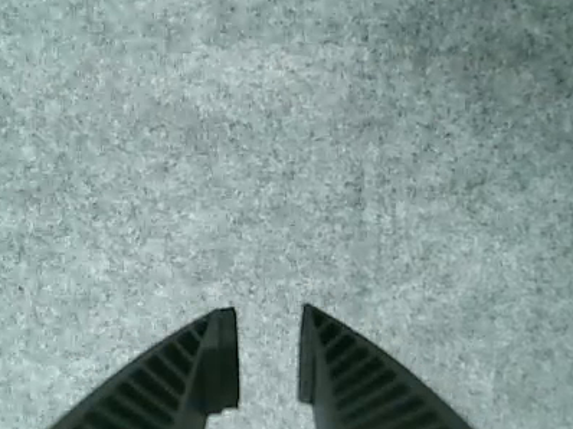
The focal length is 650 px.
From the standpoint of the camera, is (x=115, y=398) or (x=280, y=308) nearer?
(x=115, y=398)

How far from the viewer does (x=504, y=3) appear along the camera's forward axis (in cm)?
23.7

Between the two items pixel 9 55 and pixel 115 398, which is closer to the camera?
pixel 115 398

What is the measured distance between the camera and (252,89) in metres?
0.254

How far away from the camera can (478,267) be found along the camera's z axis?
250mm

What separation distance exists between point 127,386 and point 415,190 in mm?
170

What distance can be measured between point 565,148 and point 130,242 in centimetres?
17.4

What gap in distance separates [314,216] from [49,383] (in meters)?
0.139

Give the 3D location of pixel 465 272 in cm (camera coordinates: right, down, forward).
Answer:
(6.9, 2.2, 25.1)

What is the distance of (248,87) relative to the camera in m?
0.254

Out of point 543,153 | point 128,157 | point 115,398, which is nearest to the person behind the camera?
point 115,398

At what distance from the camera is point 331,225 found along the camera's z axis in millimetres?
257

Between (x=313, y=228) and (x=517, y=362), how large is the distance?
0.094 metres

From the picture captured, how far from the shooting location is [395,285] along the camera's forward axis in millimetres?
256

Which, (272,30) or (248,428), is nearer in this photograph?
(272,30)

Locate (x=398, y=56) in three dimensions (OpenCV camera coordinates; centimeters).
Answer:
(4.2, -5.9, 24.4)

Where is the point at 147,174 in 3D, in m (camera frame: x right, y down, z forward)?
(-0.057, -0.016, 0.265)

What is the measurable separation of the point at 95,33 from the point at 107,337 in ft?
0.415

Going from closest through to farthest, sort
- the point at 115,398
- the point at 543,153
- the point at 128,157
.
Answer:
1. the point at 115,398
2. the point at 543,153
3. the point at 128,157

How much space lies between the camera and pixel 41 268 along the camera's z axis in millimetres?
278

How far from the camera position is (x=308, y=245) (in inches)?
10.20

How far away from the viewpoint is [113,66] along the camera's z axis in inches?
10.27

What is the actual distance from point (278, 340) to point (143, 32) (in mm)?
135
